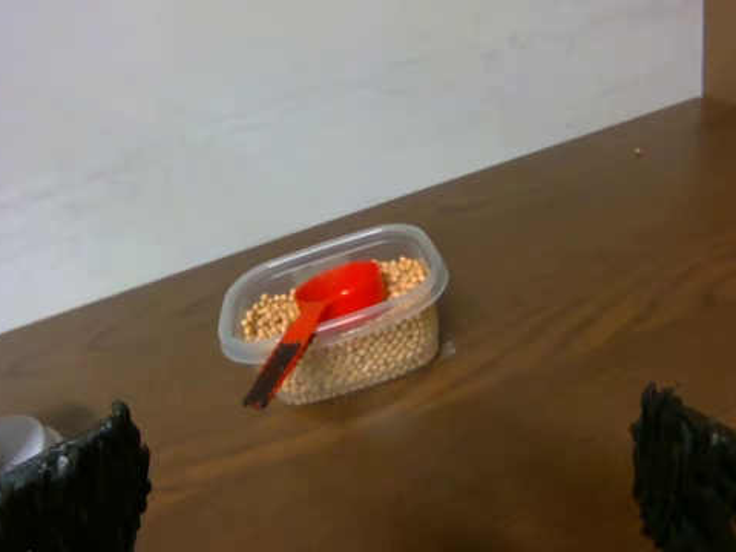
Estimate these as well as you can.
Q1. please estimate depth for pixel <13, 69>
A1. 49.4 cm

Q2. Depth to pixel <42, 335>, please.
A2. 58.4 cm

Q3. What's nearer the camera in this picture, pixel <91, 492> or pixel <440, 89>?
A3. pixel <91, 492>

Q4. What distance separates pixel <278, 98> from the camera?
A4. 54.8 cm

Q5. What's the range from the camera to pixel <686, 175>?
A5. 47.7 cm

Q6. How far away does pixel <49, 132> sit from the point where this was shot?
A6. 52.3 cm

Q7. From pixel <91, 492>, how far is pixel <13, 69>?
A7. 56.7 cm

